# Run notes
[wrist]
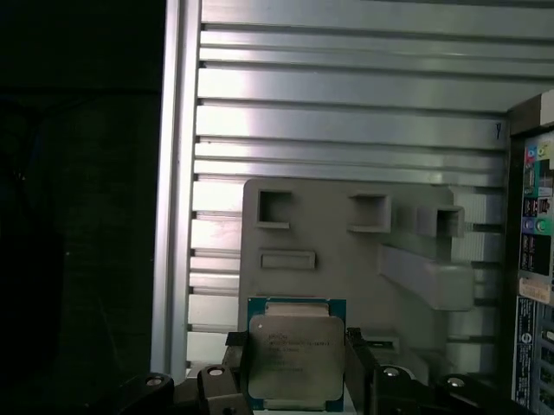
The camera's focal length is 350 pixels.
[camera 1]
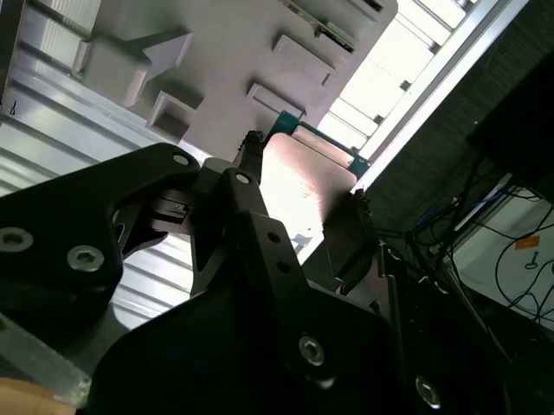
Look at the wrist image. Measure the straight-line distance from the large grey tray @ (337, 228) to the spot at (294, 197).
2.1 inches

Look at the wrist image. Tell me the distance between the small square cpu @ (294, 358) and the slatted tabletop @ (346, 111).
11.0 inches

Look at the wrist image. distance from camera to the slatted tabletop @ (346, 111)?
14.3 inches

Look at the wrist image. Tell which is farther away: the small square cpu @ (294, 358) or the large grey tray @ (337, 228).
the large grey tray

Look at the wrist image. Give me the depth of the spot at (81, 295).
47.7 inches

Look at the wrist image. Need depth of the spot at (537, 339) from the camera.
13.4 inches

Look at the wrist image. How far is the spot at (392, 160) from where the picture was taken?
14.3 inches

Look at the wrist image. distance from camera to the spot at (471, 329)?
14.3 inches

